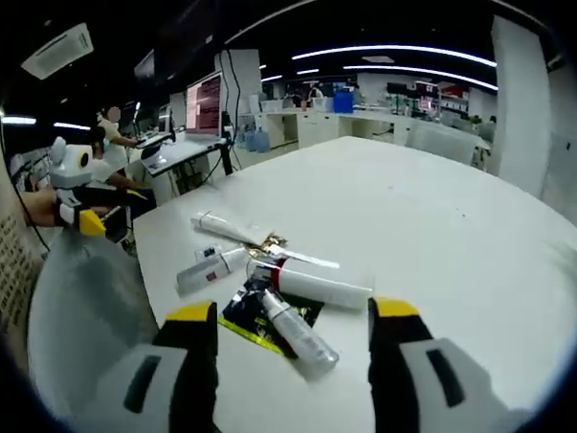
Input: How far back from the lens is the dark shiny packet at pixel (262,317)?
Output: 0.228 m
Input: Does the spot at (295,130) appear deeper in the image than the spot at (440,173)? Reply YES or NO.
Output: YES
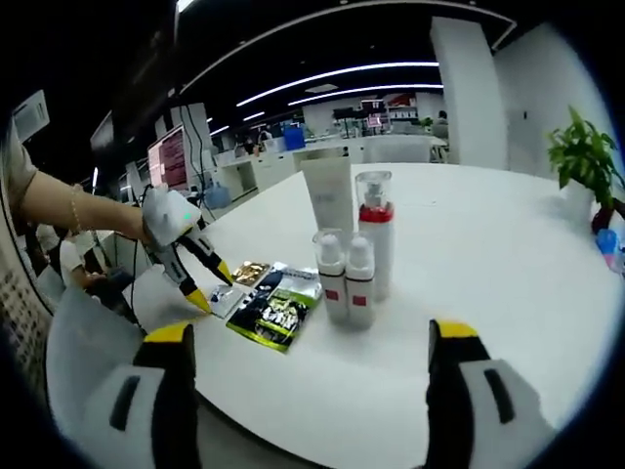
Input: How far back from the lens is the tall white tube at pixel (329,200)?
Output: 0.234 m
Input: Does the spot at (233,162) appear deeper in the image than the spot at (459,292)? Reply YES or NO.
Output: YES
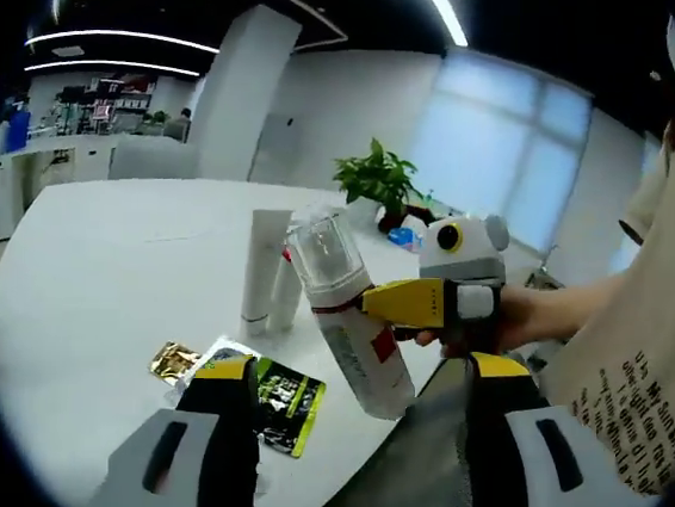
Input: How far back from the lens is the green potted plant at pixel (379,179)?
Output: 1.016 m
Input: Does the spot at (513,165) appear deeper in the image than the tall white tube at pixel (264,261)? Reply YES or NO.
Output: YES
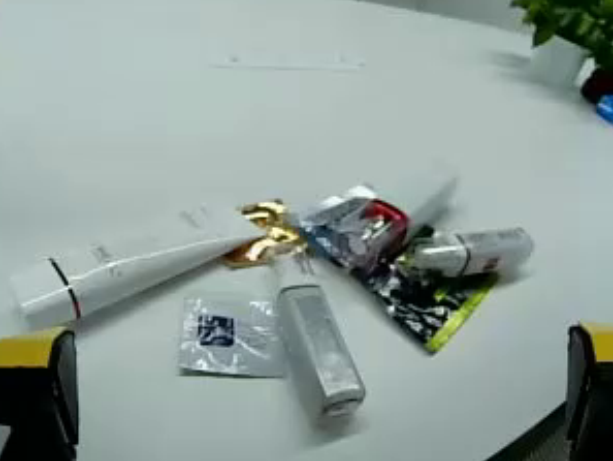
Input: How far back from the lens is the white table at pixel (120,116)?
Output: 0.428 m
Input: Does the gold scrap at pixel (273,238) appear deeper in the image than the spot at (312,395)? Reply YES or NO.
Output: YES
